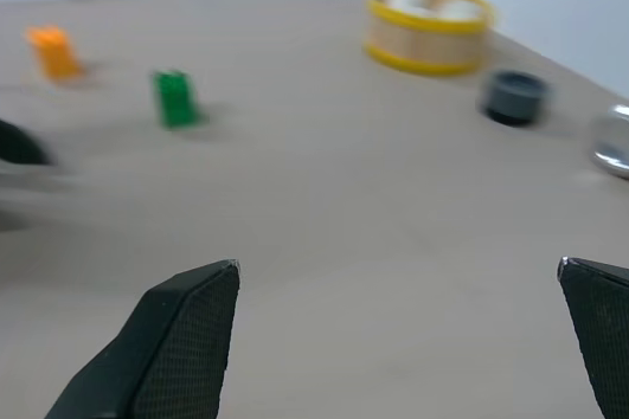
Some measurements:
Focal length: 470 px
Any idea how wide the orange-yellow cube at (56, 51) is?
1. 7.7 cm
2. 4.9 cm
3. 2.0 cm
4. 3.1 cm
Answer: 4
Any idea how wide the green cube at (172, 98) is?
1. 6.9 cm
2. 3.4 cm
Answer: 2
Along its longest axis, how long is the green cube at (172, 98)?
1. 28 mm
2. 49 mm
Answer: 2
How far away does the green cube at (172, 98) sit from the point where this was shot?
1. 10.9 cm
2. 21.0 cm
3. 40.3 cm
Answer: 3
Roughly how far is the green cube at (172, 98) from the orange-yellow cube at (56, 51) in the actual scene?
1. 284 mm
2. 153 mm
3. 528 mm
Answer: 2
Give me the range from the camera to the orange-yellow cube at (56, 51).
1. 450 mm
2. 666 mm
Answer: 1
